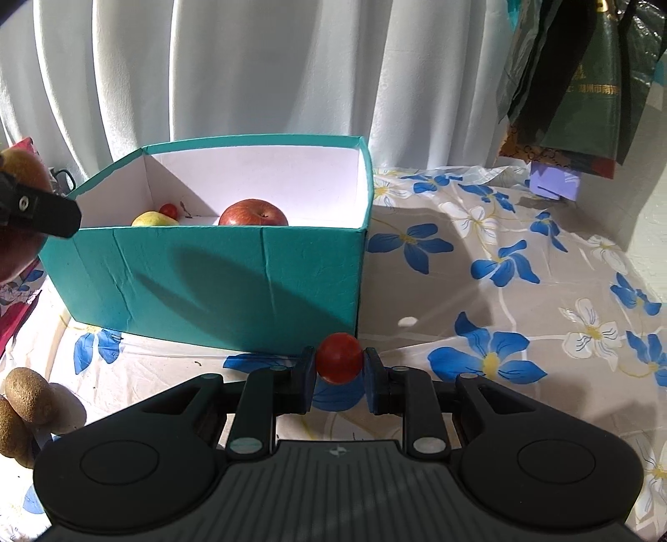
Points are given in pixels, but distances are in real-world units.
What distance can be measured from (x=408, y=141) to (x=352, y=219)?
241 millimetres

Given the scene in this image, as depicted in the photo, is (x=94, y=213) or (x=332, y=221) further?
(x=332, y=221)

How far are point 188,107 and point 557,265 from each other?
59.0 centimetres

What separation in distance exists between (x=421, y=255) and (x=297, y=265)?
199mm

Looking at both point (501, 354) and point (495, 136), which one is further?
point (495, 136)

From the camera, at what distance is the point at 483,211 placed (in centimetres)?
42.6

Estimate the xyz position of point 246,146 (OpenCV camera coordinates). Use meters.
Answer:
(-0.105, -0.155, 0.323)

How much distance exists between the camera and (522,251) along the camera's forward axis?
0.325 meters

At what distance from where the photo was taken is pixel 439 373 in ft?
0.713

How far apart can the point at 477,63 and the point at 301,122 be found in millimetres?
328

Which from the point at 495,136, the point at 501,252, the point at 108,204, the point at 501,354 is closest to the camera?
the point at 501,354

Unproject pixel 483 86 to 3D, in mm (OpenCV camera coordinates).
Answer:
(256, -343, 425)

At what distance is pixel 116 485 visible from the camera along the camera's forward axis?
0.119 ft

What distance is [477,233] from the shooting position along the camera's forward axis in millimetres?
376

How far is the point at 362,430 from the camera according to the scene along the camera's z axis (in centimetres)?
18.4

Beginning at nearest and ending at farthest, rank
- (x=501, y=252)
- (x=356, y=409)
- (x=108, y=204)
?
(x=356, y=409) → (x=108, y=204) → (x=501, y=252)

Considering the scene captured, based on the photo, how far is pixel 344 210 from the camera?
1.217 ft

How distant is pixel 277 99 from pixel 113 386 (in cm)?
46.6

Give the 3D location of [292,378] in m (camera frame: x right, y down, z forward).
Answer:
(-0.015, 0.032, 0.098)

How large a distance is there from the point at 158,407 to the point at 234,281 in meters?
0.118

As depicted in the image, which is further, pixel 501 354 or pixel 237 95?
pixel 237 95

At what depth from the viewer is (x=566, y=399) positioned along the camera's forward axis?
7.53 inches

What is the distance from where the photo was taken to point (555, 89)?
24.9 centimetres
